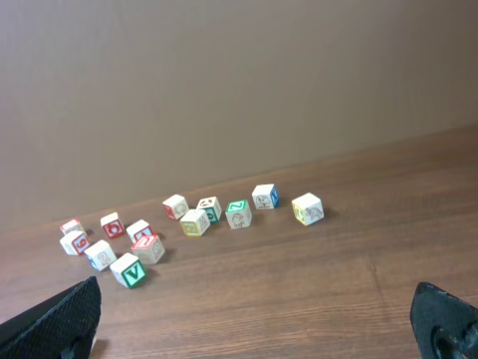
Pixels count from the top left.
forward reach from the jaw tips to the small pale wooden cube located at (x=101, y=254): 12 in
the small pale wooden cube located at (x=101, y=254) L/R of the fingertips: left
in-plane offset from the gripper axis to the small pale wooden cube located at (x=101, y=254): left: 9 in; down: 9 in
